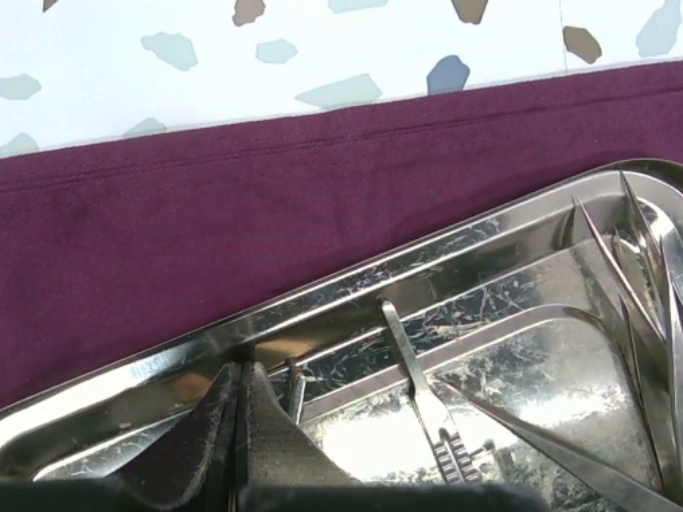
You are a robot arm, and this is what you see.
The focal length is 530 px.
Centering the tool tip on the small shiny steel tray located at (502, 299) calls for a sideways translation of 0.08 metres right.
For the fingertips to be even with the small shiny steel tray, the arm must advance 0.02 metres.
